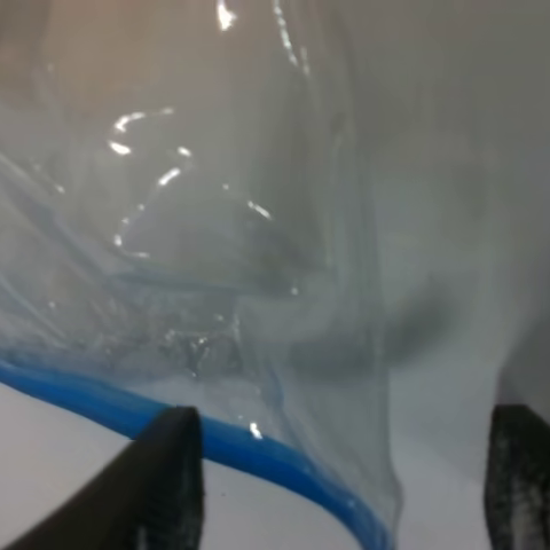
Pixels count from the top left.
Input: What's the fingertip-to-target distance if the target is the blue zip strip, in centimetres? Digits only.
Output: 3.9
